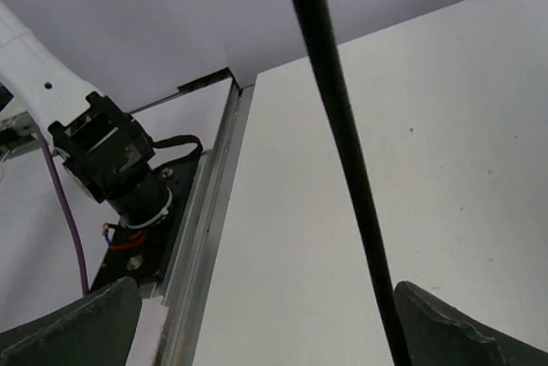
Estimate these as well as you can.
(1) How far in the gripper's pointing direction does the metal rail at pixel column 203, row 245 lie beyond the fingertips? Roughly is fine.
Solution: About 22 cm.
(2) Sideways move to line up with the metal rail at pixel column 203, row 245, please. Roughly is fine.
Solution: Left by 8 cm.
